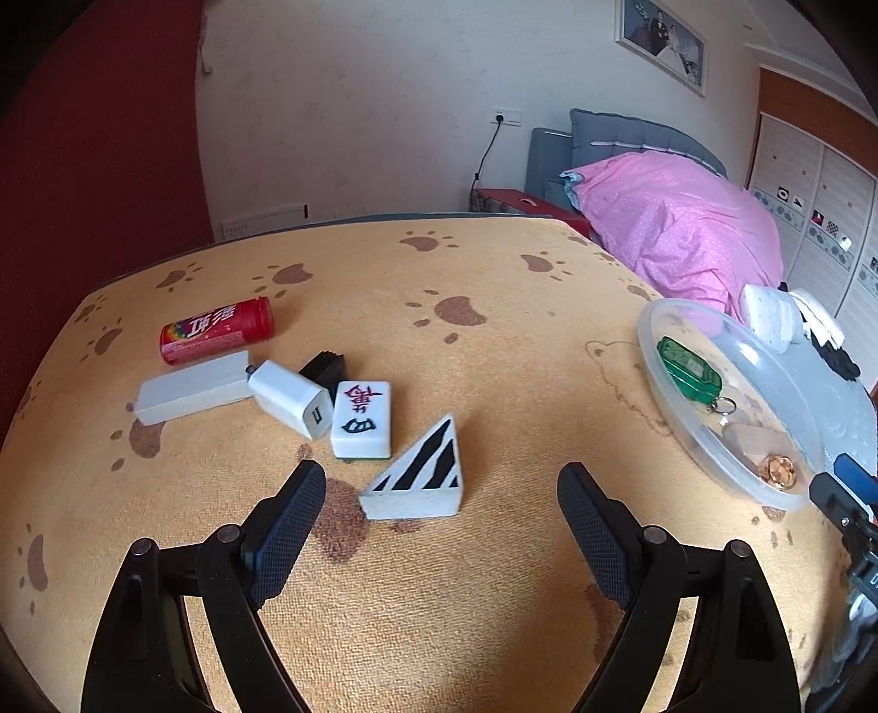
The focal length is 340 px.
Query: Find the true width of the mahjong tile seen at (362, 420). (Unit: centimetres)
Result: around 2.9 centimetres
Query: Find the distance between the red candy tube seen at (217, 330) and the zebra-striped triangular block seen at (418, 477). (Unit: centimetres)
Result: around 17.5 centimetres
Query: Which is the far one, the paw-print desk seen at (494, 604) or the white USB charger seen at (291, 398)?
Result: the white USB charger
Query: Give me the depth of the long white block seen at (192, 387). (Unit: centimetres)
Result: around 17.0 centimetres
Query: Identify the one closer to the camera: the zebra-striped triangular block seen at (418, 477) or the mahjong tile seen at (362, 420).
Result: the zebra-striped triangular block
